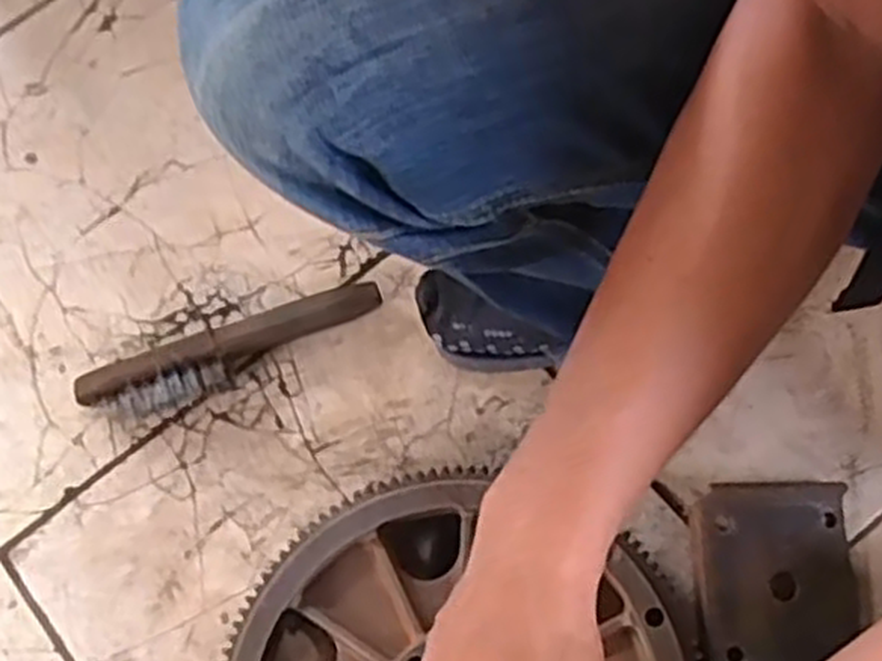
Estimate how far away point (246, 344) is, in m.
0.724
